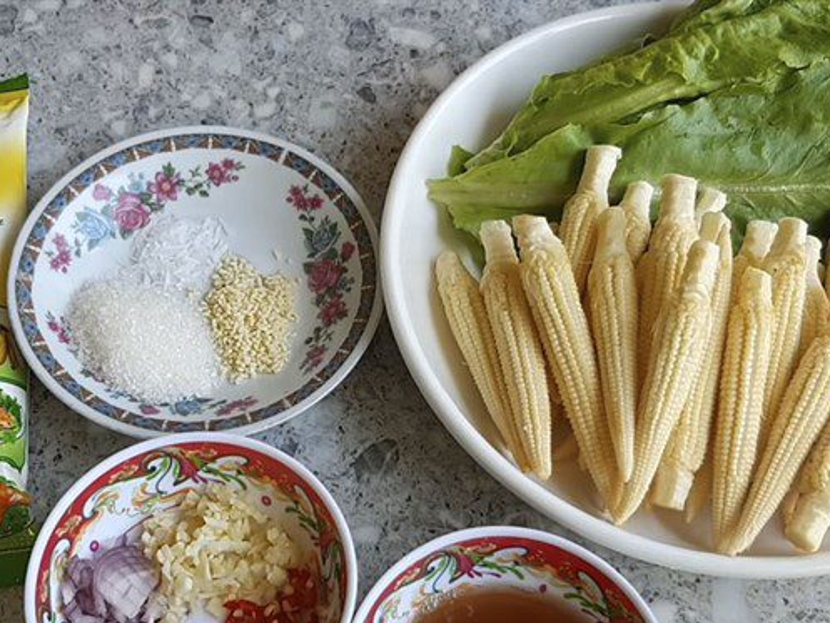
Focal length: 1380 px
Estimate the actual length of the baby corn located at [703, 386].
around 9.1 cm
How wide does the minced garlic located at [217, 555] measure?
around 4.1 cm
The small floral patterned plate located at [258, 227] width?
around 13.1 cm
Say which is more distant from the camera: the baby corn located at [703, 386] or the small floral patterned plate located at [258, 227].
the small floral patterned plate
